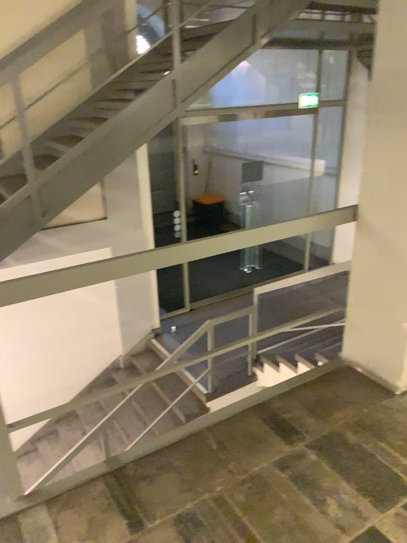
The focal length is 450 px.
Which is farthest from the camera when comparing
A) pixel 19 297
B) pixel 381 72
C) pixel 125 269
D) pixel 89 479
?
pixel 381 72

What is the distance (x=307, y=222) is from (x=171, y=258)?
737 mm

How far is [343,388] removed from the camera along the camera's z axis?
2322 mm

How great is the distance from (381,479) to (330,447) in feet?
0.76

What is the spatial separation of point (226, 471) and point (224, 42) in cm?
360

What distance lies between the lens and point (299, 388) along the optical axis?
233 centimetres

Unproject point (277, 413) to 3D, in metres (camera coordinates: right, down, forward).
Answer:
(0.36, 0.71, 2.16)

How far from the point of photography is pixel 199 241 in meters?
1.88

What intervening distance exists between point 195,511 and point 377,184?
1616 millimetres

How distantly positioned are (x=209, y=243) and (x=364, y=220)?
2.83 ft

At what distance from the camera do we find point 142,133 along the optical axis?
3.79 metres

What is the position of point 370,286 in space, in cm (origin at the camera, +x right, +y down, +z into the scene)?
(85, 10, 228)

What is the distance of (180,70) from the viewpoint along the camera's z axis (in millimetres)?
3836

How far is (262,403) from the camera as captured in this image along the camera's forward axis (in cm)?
222

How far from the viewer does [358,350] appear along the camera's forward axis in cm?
243

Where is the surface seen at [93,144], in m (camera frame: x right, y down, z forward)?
(-0.87, -0.97, 3.60)

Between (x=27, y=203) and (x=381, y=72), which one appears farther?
(x=27, y=203)

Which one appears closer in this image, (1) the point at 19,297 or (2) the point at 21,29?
(1) the point at 19,297

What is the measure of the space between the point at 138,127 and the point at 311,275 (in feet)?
6.62

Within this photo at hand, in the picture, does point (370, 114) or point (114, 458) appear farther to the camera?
point (370, 114)

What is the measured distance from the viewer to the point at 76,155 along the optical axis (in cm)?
358

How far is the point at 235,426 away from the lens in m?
2.11

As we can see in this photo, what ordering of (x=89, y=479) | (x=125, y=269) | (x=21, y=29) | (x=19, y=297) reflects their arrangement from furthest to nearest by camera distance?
(x=21, y=29) > (x=89, y=479) > (x=125, y=269) > (x=19, y=297)
